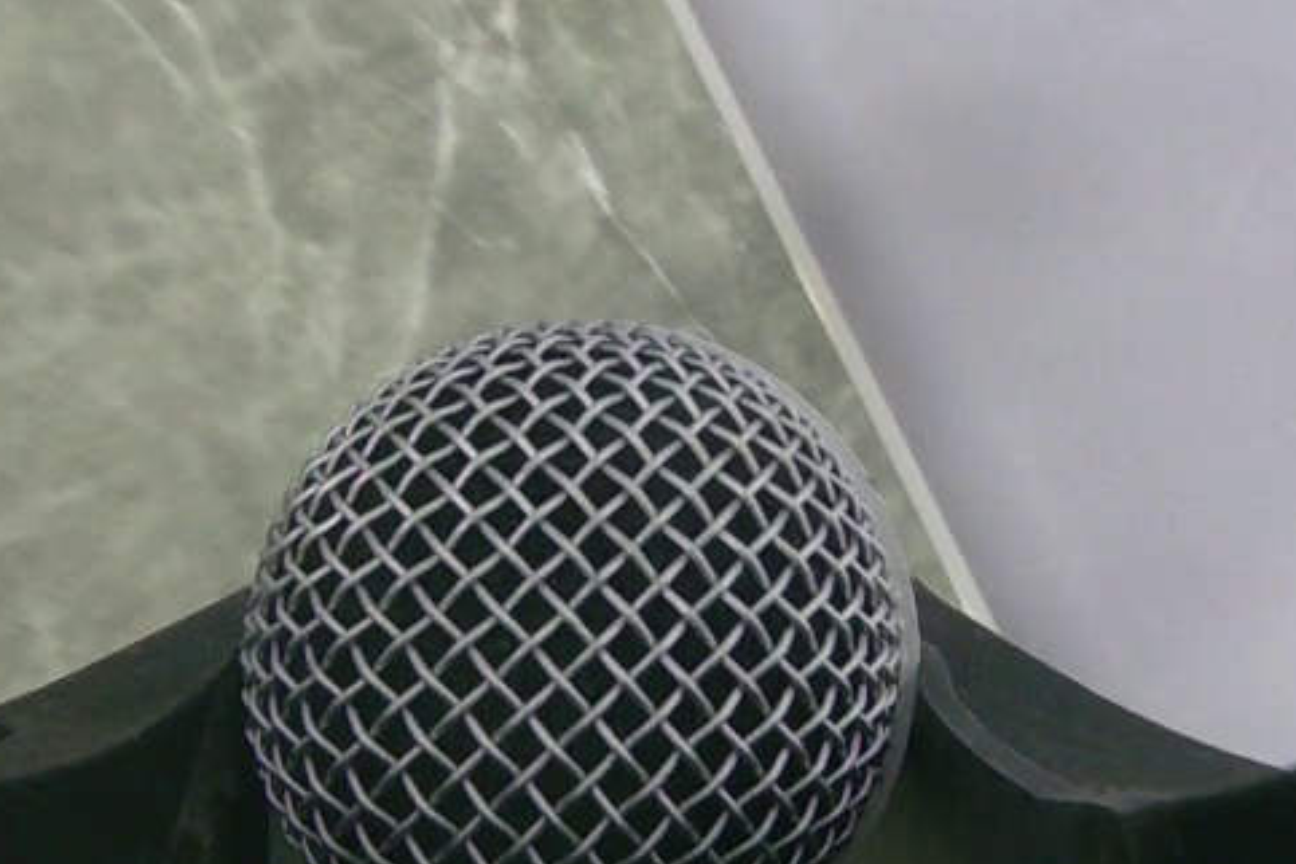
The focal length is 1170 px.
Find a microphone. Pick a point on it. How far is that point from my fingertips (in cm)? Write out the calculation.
Where the fingertips would meet: at (604, 525), depth ≈ 14.9 cm
Microphone: at (583, 639), depth ≈ 7.9 cm
Ahead = object depth − fingertip depth = 7.9 − 14.9 = -7.0 cm
Right of the fingertips ≈ 0.1 cm
Down from the fingertips ≈ -0.1 cm
Total distance = √(ahead² + right² + down²) = √((-7.0)² + 0.1² + (-0.1)²) = 7.0 cm
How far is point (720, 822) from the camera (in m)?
0.080
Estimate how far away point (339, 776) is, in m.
0.080
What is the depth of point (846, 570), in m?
0.086
